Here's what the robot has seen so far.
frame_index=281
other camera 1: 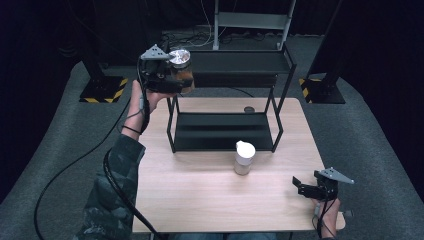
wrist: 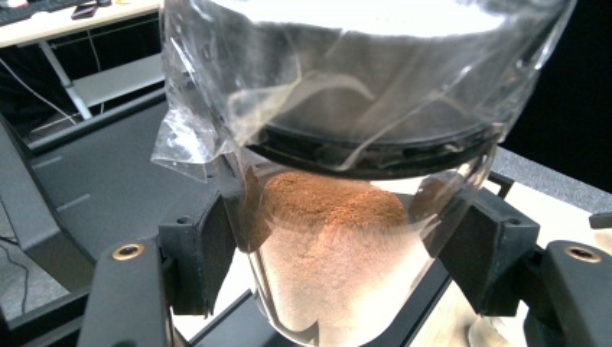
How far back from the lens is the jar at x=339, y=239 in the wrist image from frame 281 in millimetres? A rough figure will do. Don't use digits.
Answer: Sixty-seven millimetres
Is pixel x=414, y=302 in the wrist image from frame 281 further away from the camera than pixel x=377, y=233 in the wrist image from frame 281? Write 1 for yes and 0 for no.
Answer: 1
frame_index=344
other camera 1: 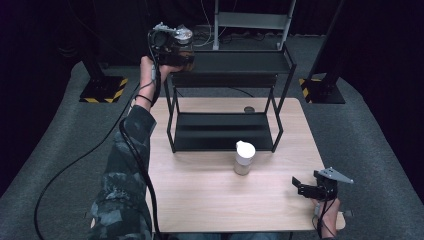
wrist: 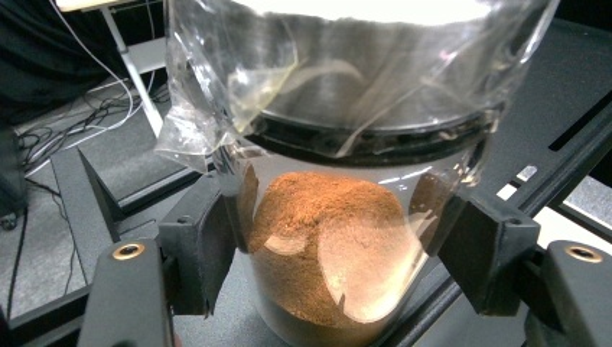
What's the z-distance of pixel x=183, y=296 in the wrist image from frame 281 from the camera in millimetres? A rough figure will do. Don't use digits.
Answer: Seventy-five millimetres
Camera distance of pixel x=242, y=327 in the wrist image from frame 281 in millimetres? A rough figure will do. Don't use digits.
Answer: Three hundred ninety-seven millimetres
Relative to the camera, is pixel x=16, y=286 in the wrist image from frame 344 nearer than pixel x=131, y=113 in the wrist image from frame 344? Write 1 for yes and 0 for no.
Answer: 1
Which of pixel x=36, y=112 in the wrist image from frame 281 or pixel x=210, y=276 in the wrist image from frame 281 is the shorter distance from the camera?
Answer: Pixel x=210, y=276 in the wrist image from frame 281
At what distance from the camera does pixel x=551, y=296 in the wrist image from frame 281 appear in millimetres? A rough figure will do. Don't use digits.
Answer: Sixty-one millimetres
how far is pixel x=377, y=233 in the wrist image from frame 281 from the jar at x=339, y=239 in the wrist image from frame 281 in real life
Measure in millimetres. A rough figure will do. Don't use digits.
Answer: Eight millimetres
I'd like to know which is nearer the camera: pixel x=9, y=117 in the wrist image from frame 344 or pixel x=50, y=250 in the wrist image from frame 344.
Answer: Pixel x=50, y=250 in the wrist image from frame 344
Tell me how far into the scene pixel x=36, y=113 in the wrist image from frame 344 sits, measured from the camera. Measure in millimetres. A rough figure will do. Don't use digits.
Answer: One thousand seven hundred nine millimetres
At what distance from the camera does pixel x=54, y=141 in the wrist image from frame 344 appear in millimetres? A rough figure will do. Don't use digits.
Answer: One thousand six hundred fifty-six millimetres
